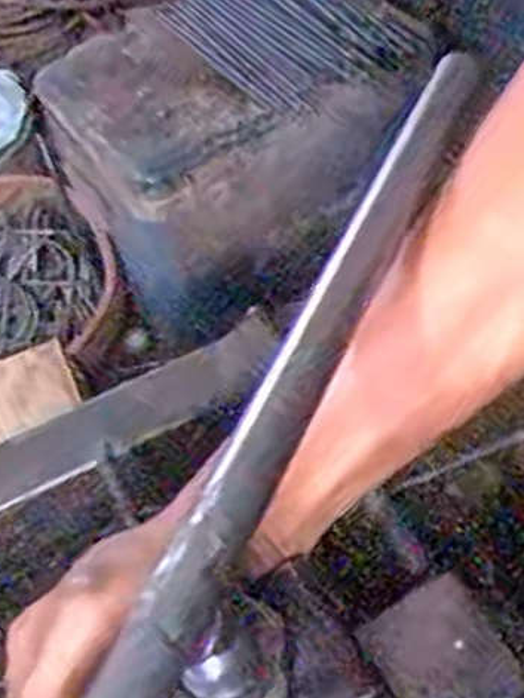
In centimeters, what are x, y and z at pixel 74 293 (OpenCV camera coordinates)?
(-26.1, -7.8, 131.6)

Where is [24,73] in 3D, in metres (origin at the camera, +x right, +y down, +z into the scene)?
(-0.412, -0.476, 1.596)

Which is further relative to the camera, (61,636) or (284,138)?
(284,138)

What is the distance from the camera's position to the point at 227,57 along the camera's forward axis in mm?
1163

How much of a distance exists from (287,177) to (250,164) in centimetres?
7.6

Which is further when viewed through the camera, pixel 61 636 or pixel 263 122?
pixel 263 122

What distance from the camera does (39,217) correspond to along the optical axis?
1309mm

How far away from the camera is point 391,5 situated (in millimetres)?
1204

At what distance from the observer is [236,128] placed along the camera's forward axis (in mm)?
1148

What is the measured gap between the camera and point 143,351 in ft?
4.588

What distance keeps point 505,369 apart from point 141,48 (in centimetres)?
115.9

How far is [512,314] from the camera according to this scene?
12.65 inches

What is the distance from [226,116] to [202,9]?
14.1 cm

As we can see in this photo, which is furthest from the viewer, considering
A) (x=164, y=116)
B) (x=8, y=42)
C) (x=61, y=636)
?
(x=8, y=42)

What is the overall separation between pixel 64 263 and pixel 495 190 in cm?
102.6

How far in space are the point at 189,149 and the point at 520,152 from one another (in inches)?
33.19

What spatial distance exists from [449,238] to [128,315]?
1.081 m

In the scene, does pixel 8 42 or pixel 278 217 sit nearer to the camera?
pixel 278 217

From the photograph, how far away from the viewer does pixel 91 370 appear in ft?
4.194

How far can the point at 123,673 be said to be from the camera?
0.230 metres

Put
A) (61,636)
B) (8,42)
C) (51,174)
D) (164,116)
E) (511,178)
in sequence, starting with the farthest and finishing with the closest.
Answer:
(8,42), (51,174), (164,116), (511,178), (61,636)

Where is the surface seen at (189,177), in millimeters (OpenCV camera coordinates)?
(-87, -205, 1115)

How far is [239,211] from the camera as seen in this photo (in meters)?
1.199
